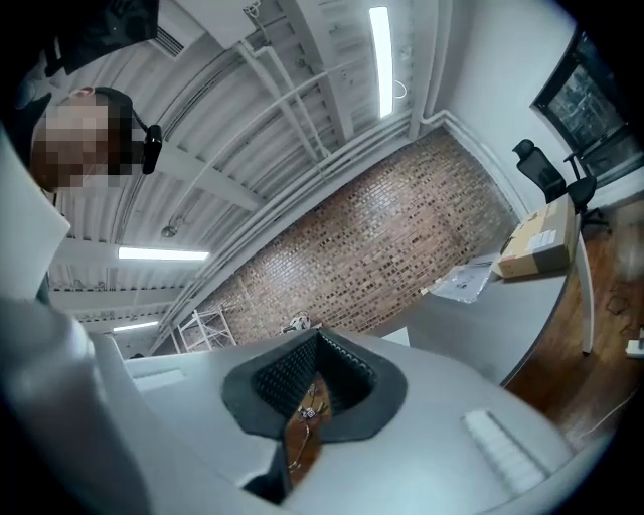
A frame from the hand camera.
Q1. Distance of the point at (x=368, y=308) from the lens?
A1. 6.7 feet.

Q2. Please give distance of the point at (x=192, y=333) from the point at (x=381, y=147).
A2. 19.8 feet.

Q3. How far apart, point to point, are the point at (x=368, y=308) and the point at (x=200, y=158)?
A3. 9.3 feet.

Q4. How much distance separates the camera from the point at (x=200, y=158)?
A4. 4.1 feet.

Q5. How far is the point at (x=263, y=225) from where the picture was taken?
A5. 7.7 feet.

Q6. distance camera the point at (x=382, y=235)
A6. 6.8 feet.

